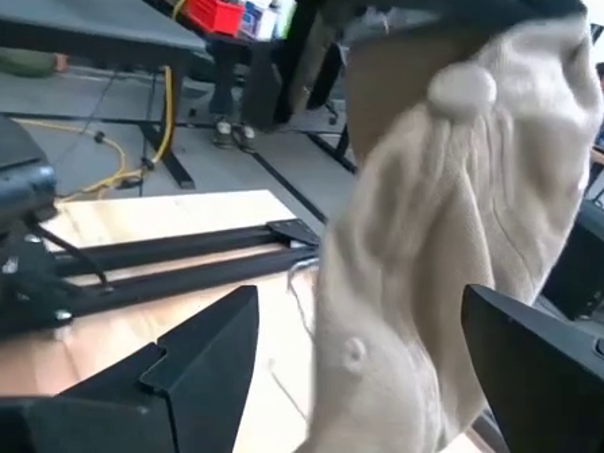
The hanging hat located at 454,200 is how far from the camera, in feet? Digits only.
0.4
What's the depth of the spot at 211,31 in this frame, in feet? Digits only.
7.0
depth from camera for the spot at 520,231
Use feet. Digits only.
0.5
Pick the nearer of the spot at 346,177 and the spot at 185,176.
spot at 185,176
Please estimate how far the hanging hat located at 454,200 lies from the spot at 211,31. Use feet. Digits only.
7.4
the depth at the spot at 246,145, in feet? Digits only.
9.7
Say the depth of the spot at 114,137. Use feet. Digits only.
8.0
Tell me how far into the scene the spot at 120,181 sits, measured from the camera. Use feet. Digits only.
6.8
